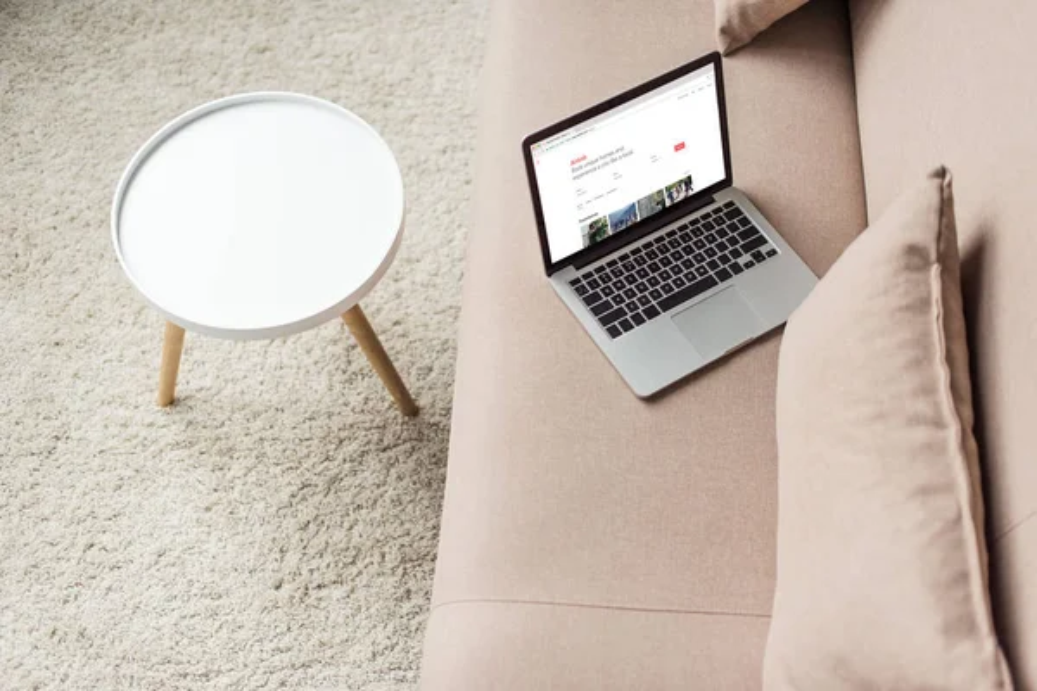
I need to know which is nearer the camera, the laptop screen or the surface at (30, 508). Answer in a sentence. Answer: Of the laptop screen and the surface at (30, 508), the camera is closer to the laptop screen.
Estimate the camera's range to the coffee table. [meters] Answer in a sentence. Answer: The image puts the coffee table at a depth of 2.61 metres.
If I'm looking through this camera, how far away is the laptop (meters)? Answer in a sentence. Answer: The distance between the camera and the laptop comes out to 2.50 metres.
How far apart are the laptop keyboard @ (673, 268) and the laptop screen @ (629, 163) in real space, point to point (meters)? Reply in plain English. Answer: Straight-line distance, the laptop keyboard @ (673, 268) to the laptop screen @ (629, 163): 0.17 metres.
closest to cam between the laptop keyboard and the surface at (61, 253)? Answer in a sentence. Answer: Out of the laptop keyboard and the surface at (61, 253), closest to the camera is the laptop keyboard.
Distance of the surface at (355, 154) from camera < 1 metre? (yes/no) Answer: No.
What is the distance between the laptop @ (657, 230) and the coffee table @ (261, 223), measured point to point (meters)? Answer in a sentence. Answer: The segment joining the laptop @ (657, 230) and the coffee table @ (261, 223) has a length of 0.61 metres.
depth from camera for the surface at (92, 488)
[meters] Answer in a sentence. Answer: In camera coordinates, the surface at (92, 488) has a depth of 2.87 metres.
